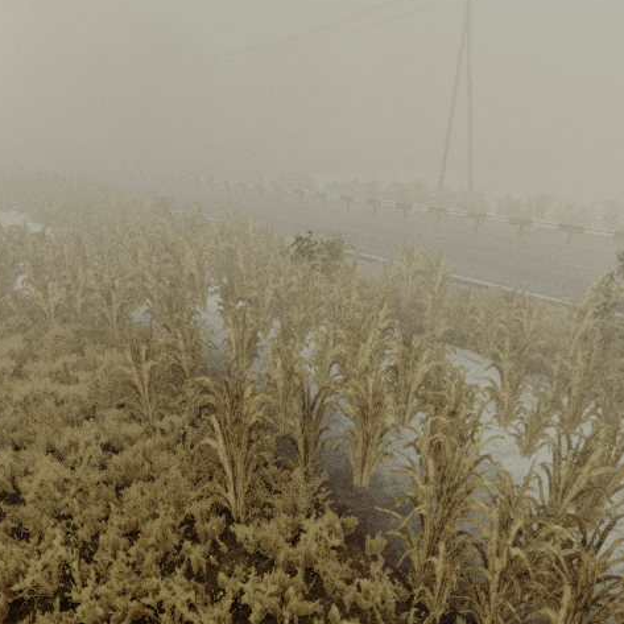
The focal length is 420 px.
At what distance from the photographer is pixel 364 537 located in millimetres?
5312

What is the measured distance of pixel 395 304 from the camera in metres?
12.2

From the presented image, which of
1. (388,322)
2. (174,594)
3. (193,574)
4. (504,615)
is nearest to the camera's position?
(504,615)

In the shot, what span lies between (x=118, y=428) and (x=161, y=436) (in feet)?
2.22

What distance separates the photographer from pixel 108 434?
21.1 feet

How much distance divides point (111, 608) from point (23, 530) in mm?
1781

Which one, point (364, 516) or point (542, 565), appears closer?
point (542, 565)

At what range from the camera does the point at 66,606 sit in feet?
14.4

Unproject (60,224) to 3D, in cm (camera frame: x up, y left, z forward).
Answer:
(371, 1084, 1791)

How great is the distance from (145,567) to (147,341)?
4012 mm

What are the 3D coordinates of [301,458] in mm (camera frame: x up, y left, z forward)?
(-2003, 153, 5675)

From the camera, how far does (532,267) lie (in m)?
14.7

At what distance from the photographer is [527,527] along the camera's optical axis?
3.88 metres

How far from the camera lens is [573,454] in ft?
17.8

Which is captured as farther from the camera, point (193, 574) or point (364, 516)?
point (364, 516)

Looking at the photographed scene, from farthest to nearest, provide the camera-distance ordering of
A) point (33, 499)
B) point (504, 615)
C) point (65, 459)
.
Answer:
point (65, 459)
point (33, 499)
point (504, 615)

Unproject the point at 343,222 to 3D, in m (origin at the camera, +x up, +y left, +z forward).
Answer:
(4.47, -1.55, 21.50)

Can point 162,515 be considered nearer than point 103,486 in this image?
Yes

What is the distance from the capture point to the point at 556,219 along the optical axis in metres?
21.0
